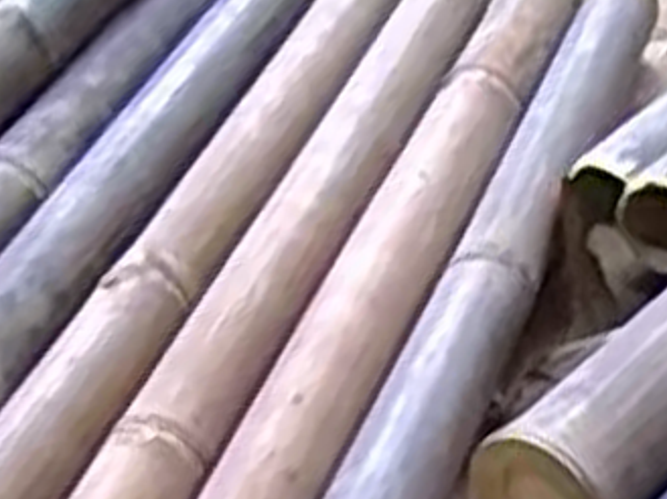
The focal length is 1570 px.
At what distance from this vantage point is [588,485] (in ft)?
2.00

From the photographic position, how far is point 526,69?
1036 mm

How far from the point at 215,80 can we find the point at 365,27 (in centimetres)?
12.6

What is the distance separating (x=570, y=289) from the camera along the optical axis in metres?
0.93

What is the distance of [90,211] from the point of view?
89.1cm

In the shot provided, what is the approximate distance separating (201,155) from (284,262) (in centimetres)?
11.2

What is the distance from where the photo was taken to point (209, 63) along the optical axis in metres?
1.02

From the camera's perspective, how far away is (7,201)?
0.89m

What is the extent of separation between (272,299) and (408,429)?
0.12 m

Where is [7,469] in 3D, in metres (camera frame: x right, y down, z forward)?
(-0.154, 0.104, 0.734)

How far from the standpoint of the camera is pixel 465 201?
3.041ft

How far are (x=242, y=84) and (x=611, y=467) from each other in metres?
0.46

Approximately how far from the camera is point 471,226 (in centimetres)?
90.7

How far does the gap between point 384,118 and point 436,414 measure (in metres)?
0.27

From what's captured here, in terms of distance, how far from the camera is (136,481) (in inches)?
29.04

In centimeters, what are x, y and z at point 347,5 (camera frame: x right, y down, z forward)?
(1.0, -16.6, 109.0)

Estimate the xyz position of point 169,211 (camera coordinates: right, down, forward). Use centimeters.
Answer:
(-9.4, -2.1, 90.1)

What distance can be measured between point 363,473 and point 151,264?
0.19 metres
